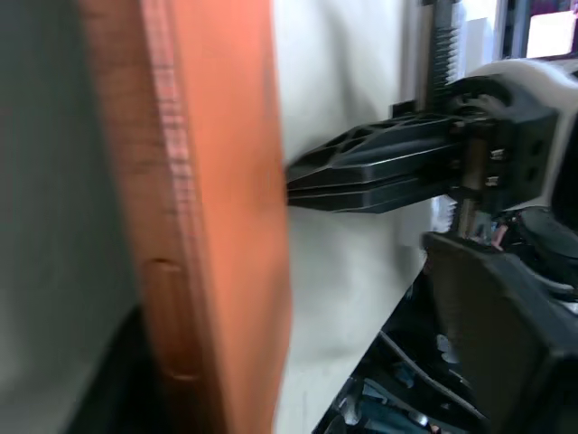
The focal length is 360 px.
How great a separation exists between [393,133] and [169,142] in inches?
3.43

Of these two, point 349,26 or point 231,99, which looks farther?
point 349,26

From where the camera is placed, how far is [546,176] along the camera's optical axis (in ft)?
0.423

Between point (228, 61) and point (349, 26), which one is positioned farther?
point (349, 26)

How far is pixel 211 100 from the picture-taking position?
0.064 m

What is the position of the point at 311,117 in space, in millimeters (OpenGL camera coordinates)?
(9, 39, -136)

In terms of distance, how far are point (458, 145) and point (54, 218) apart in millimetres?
128

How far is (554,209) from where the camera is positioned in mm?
131

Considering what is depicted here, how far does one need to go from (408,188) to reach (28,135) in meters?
0.111

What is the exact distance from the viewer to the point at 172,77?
52mm

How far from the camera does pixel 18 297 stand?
68 millimetres

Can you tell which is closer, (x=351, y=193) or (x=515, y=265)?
(x=515, y=265)

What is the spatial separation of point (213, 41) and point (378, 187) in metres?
0.073

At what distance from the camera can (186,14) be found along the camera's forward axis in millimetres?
54

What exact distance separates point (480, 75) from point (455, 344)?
11.6 centimetres

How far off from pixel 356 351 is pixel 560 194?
0.122 m

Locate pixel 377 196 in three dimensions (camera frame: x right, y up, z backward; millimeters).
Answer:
(30, 7, -120)

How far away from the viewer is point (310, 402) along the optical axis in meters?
0.156

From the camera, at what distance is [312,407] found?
15.7 centimetres

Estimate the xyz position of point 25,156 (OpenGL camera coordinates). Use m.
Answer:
(-0.050, 0.012, -0.067)

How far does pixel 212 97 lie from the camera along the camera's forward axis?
64 mm
